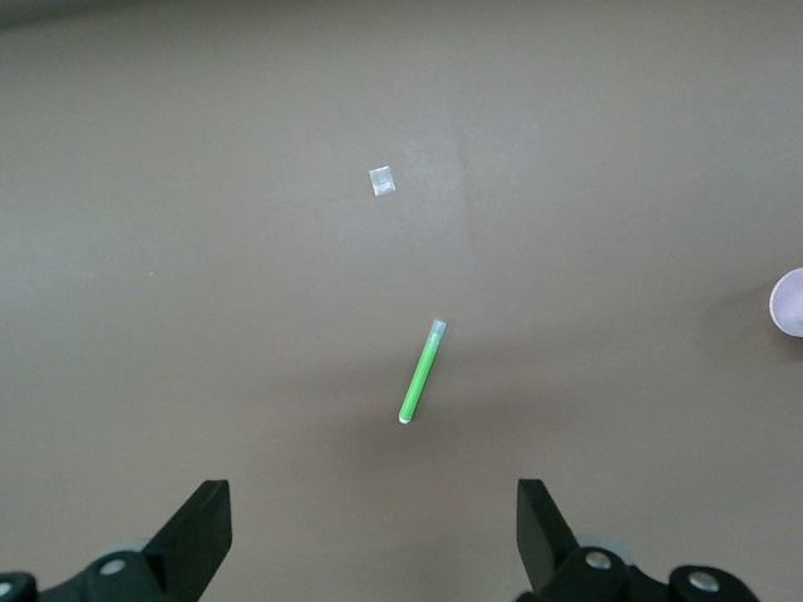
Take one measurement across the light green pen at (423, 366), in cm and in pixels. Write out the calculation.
Physical size: about 13.0 cm
Opposite edges: (402, 423), (440, 321)
Size in pixels = sqrt((440 - 402)^2 + (423 - 321)^2) = 109 px
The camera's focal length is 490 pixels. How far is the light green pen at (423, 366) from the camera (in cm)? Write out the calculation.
Depth = focal length * physical size / size in pixels = 490 * 13.0 / 109 = 58.4 cm
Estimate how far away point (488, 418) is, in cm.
57.8
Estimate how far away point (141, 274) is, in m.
0.573
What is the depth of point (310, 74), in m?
0.531
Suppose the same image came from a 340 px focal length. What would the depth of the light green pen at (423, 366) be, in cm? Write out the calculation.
Depth = focal length * physical size / size in pixels = 340 * 13.0 / 109 = 40.6 cm
